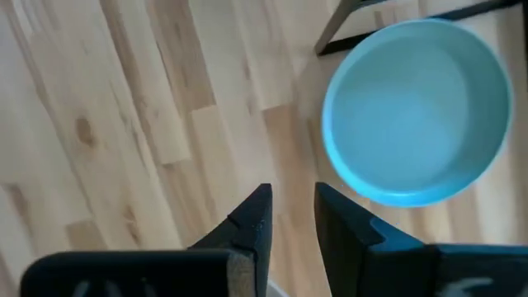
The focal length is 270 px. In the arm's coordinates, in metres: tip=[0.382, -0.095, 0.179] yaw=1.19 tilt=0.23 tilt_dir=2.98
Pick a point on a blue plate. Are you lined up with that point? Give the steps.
Blue plate: at (417, 107)
Where the gripper would land: (287, 142)
Gap right in the image ≈ 0.136 m
Gap up in the image ≈ 0.038 m
Image right, in the arm's axes = (cos(yaw), sin(yaw)) = (cos(1.19), sin(1.19)) = (0.372, 0.928)
Image up, in the arm's axes = (-sin(yaw), cos(yaw)) = (-0.928, 0.372)
Move = gap right × image right + gap up × image up = 0.136 × (0.372, 0.928) + 0.038 × (-0.928, 0.372) = (0.015, 0.140) m
Goal = tip + move = (0.382, -0.095) + (0.015, 0.140) = (0.397, 0.045) m
Distance to move = √(0.015² + 0.140²) = 0.141 m
Lined up (within 0.02 m)? 0.141 ≥ 0.02, so no
